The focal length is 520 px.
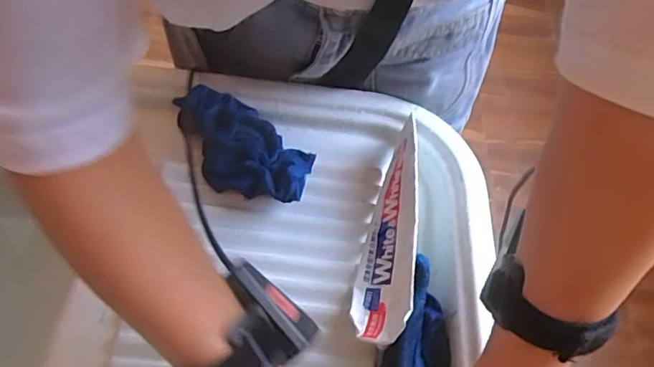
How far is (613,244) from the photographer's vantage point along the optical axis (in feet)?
0.72

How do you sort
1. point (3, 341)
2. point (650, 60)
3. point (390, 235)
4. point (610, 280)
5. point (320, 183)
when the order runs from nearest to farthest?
point (650, 60) < point (610, 280) < point (390, 235) < point (320, 183) < point (3, 341)

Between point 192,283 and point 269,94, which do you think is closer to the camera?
point 192,283

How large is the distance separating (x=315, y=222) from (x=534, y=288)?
0.23 m

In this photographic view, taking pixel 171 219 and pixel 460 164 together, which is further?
pixel 460 164

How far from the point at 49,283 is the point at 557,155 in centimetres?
116.5

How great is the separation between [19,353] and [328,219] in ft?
2.84

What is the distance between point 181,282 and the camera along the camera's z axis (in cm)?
26.6

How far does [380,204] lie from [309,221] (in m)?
0.06

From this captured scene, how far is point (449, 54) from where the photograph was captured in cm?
46.3

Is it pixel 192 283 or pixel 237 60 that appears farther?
pixel 237 60

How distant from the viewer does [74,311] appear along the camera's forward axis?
0.41m

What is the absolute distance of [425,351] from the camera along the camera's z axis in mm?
385

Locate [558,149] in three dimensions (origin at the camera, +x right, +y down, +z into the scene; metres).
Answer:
(0.105, -0.015, 0.235)

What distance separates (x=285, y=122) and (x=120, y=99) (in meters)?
0.26

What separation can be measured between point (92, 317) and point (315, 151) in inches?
9.18

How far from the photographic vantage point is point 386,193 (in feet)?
1.47

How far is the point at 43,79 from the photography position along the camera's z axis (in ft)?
0.71

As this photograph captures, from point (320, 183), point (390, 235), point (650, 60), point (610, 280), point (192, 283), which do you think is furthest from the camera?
point (320, 183)

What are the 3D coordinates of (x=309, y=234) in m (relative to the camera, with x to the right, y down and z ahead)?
(-0.015, 0.044, 0.449)

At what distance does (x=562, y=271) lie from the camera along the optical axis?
0.24 meters

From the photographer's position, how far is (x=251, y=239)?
43.9 centimetres

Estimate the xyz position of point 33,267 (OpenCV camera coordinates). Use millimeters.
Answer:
(-643, 185, 1135)
